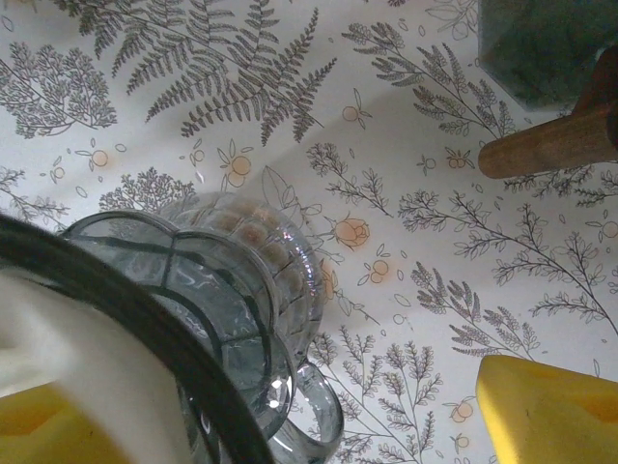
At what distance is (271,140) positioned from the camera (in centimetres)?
21.0

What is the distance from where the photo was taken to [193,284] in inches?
4.59

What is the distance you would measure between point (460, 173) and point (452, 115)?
0.032 metres

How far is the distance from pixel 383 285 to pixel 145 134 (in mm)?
160

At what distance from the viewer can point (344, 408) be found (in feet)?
0.740

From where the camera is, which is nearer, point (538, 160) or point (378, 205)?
point (538, 160)

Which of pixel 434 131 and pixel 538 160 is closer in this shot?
pixel 538 160

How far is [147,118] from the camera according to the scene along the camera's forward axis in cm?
21.1

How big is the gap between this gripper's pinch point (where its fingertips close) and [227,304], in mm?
39

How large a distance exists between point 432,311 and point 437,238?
0.140 feet

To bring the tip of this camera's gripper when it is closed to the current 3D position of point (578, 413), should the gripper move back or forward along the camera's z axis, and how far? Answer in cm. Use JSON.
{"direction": "back", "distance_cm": 3.0}

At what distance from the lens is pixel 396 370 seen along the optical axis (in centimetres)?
22.2

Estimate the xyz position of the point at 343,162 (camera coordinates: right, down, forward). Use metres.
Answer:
(0.018, -0.038, 0.211)

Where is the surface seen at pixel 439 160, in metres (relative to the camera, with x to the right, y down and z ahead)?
(0.071, -0.039, 0.209)

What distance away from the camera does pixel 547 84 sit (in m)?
0.201

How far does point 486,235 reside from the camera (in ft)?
0.697

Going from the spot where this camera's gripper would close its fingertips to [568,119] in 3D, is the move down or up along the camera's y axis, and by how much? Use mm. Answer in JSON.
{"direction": "up", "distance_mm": 76}

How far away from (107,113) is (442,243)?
0.203m

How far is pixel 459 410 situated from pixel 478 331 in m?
0.050

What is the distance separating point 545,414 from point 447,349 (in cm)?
15.9

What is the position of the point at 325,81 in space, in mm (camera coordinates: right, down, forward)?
(8, -82, 206)

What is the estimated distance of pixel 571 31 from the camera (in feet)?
0.649

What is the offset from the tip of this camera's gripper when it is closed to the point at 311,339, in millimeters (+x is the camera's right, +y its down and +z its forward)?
(-1, 27, 125)

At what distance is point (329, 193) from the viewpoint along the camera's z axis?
0.213 m
